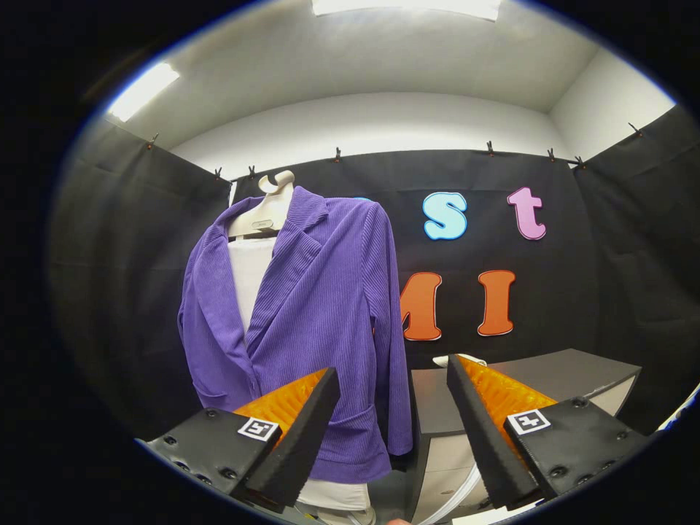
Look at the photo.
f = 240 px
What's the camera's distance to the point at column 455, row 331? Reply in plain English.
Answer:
In this image, the depth of the point at column 455, row 331 is roughly 85 cm.
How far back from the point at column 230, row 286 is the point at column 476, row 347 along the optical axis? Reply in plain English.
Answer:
The depth gap between the point at column 230, row 286 and the farther point at column 476, row 347 is 43 cm.
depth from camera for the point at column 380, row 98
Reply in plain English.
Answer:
Measured from the camera, the point at column 380, row 98 is 154 cm away.
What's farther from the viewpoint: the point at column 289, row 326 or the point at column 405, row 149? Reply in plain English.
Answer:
As for the point at column 289, row 326 and the point at column 405, row 149, the farther away is the point at column 405, row 149.
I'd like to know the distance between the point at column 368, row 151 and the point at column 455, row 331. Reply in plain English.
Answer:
Measured in 3D, the distance from the point at column 368, row 151 to the point at column 455, row 331 is 110 cm.
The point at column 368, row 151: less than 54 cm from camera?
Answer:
nope
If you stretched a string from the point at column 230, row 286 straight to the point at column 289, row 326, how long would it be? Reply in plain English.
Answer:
The segment joining the point at column 230, row 286 and the point at column 289, row 326 has a length of 14 cm.
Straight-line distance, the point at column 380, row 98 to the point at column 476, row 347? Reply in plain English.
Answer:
A straight line from the point at column 380, row 98 to the point at column 476, row 347 would be 213 cm long.
